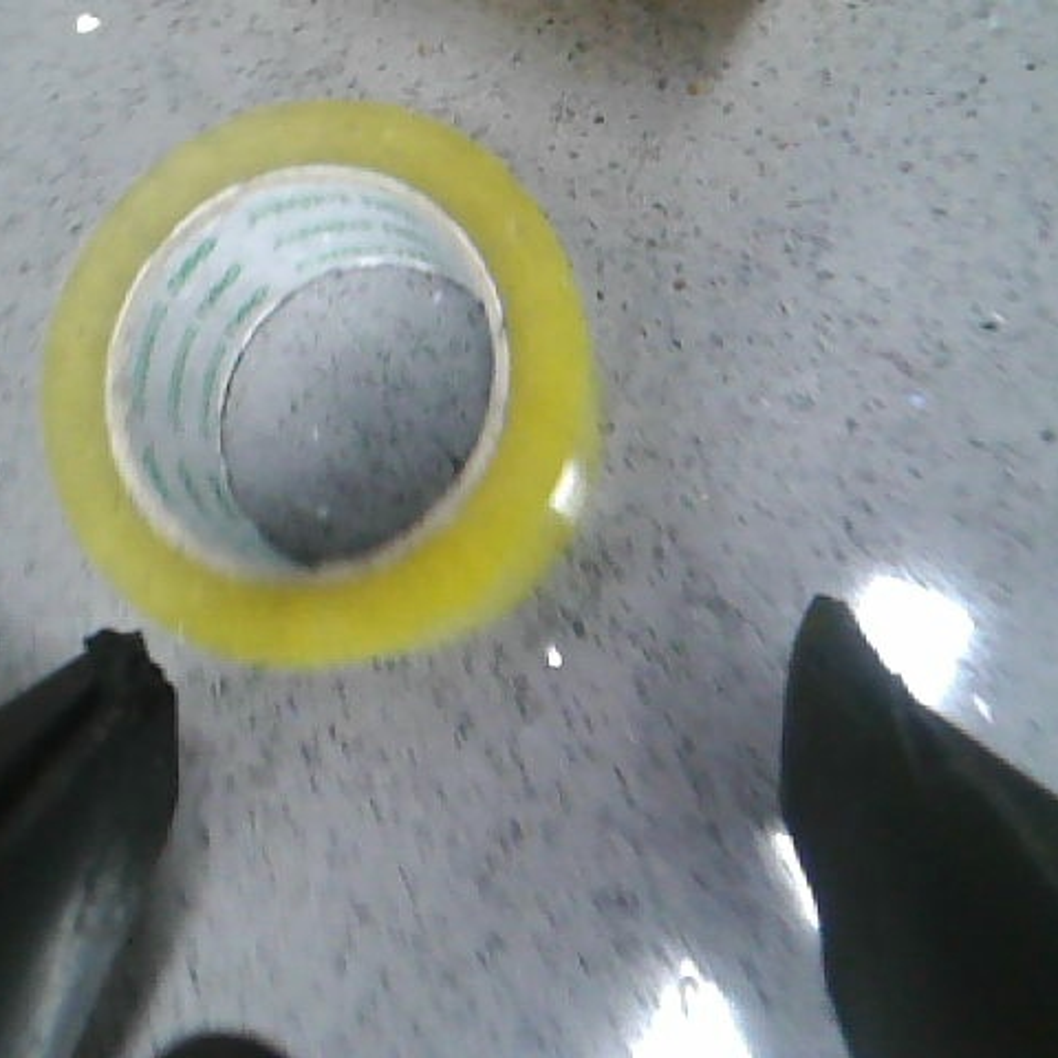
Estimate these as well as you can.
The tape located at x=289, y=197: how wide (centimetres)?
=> 11.1 cm
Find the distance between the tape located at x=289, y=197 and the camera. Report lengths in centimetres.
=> 22.7 cm
